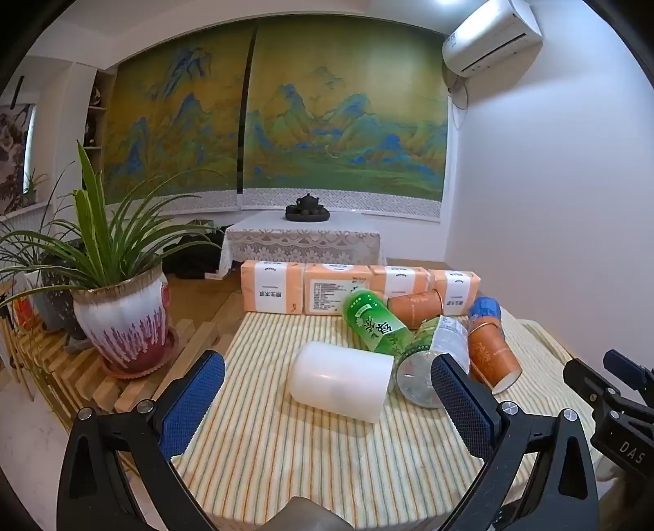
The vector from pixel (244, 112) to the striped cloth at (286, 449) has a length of 191 cm.
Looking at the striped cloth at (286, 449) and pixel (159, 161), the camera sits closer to the striped cloth at (286, 449).
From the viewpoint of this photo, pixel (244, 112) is 144 cm away.
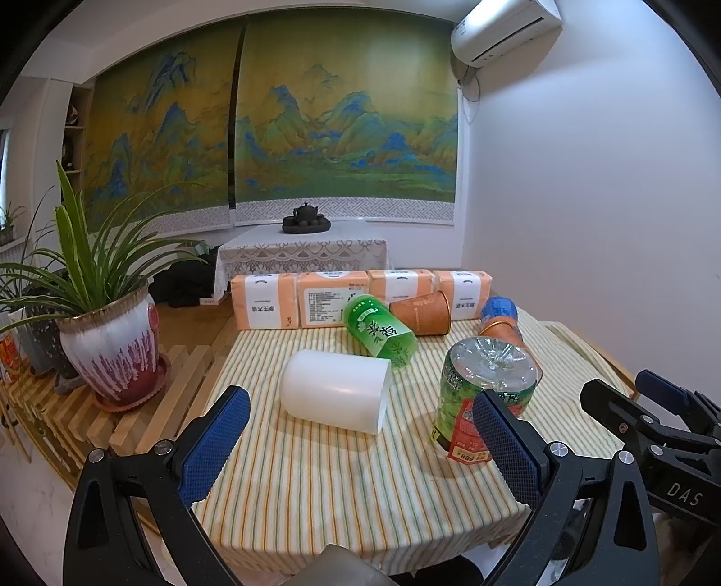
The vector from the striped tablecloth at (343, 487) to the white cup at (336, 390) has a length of 9 cm.
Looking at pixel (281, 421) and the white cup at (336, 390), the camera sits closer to the white cup at (336, 390).
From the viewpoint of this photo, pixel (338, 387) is 23 cm away.
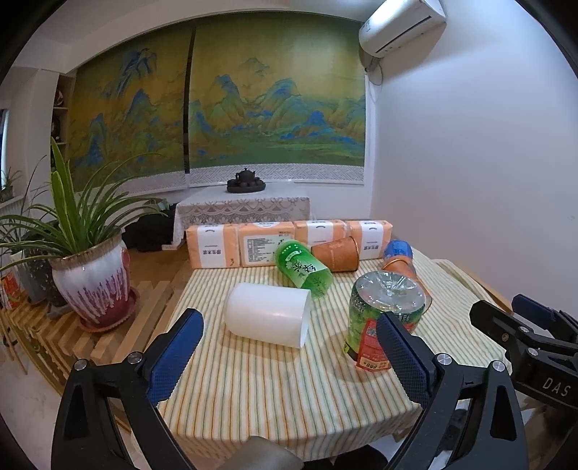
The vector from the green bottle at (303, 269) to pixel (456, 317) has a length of 28 cm.
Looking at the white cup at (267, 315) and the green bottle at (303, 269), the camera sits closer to the white cup.
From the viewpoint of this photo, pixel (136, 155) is 147 cm away.
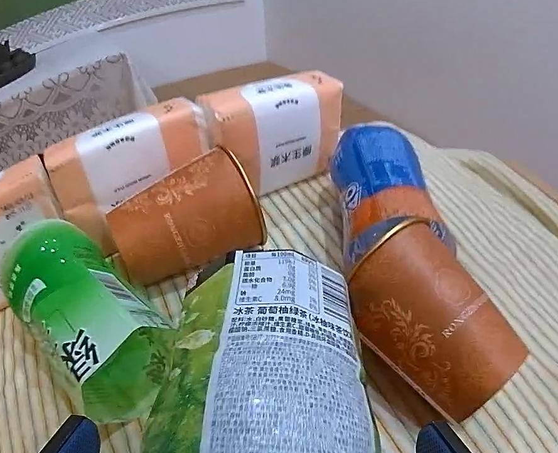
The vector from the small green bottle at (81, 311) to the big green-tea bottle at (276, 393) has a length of 10 cm.
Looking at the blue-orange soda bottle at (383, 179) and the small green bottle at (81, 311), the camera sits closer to the small green bottle.
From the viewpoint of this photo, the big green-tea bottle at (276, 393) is 10 cm away.
